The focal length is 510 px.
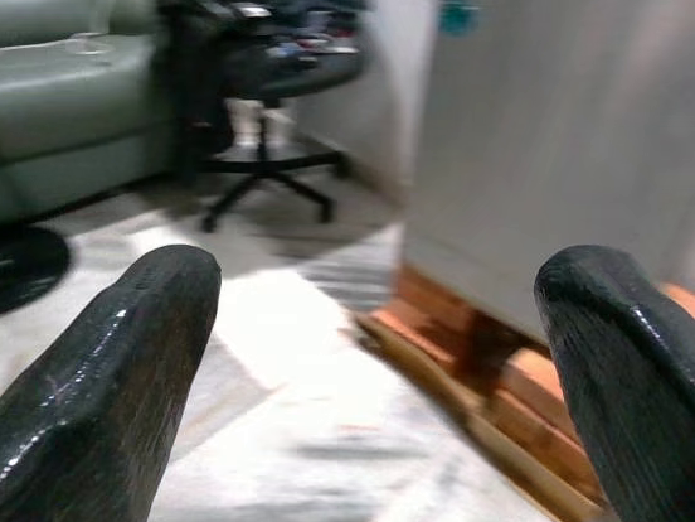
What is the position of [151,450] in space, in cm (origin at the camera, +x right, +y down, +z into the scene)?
(-2.8, 2.7, 7.3)

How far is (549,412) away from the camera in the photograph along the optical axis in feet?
2.74

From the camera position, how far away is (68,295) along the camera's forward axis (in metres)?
1.19

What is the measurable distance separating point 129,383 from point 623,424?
69mm

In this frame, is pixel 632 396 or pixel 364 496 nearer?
pixel 632 396

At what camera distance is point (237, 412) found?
960 mm

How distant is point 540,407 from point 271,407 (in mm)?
482

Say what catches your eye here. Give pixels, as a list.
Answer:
- fridge (577, 151)

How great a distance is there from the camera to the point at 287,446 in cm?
91.2

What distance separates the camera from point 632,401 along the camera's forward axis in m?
0.07

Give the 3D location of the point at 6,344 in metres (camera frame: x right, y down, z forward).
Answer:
(-0.715, 0.175, 1.050)

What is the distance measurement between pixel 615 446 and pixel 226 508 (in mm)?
873

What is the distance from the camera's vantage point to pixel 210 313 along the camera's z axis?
98mm

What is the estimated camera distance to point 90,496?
0.195 feet

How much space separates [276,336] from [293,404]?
186mm

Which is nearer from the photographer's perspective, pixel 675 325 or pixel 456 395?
pixel 675 325

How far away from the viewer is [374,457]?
907mm

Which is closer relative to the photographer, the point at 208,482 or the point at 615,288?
the point at 615,288
